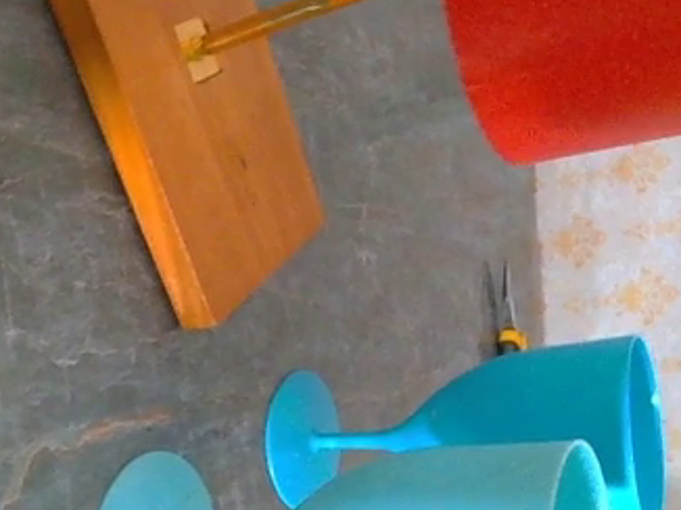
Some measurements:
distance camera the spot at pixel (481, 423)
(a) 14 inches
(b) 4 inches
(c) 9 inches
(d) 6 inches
a
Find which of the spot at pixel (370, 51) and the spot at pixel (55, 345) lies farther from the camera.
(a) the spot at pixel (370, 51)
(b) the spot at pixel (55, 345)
a
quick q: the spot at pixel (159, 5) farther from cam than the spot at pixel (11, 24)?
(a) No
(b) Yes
b
